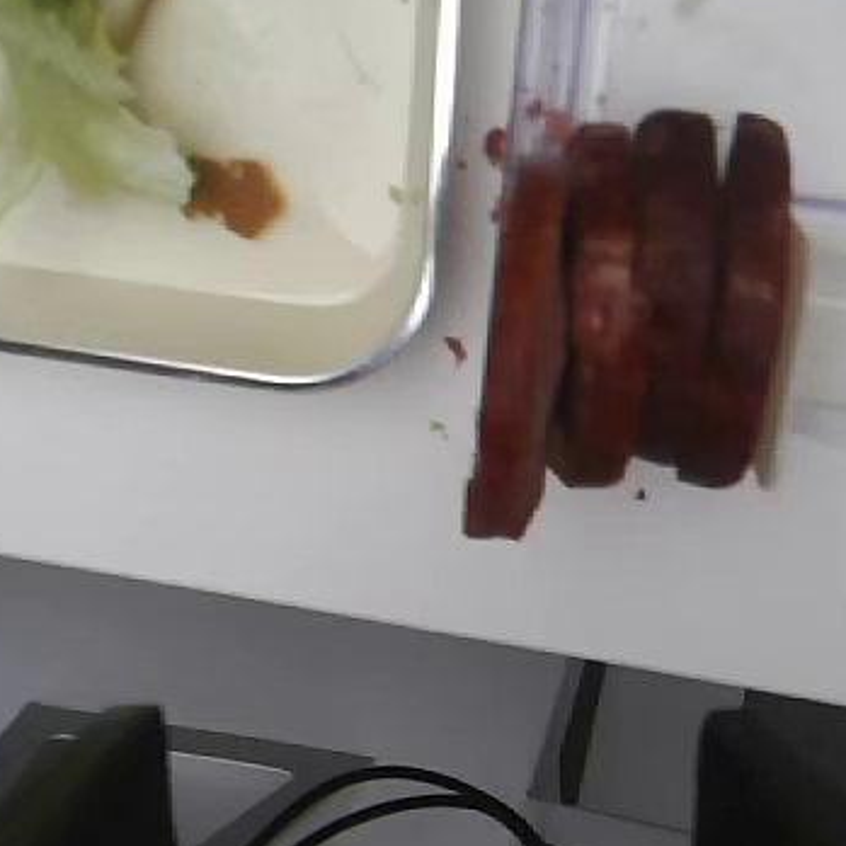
If I flick the lettuce seen at 37,93 sideways toward whichever left-or-right border of the image is closest, does it go left or right?
A) right
B) left
Answer: B)
Which direction, left or right, would you tug the tray seen at 296,52 to get it nearer the middle of the image?
A) right
B) left
Answer: A)
Suppose a robot must pull the lettuce seen at 37,93, not push it, so it ends up further off-centre in the image. Which side of the lettuce seen at 37,93 should the gripper hold, right or left?
A) right
B) left
Answer: B)
